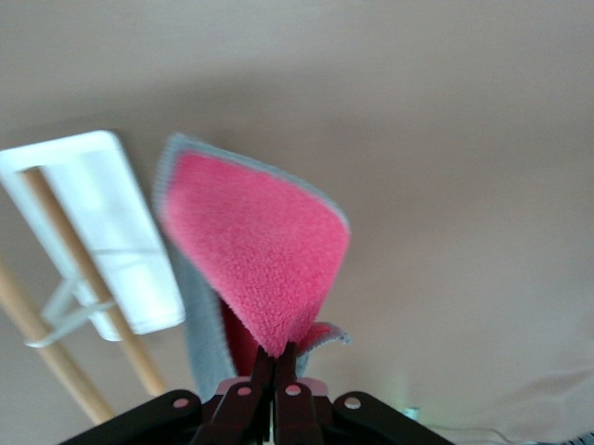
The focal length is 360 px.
[request] What's the distance from my viewpoint to the spot at pixel (56,144)? A rough figure will do.
[reply] 13 in
[request] What's the range from the camera to the spot at pixel (210,356)? A rough figure will do.
[reply] 7 in
[request] Which is the closer of the two, the spot at pixel (438,149) or the spot at pixel (21,78)?
[reply] the spot at pixel (21,78)
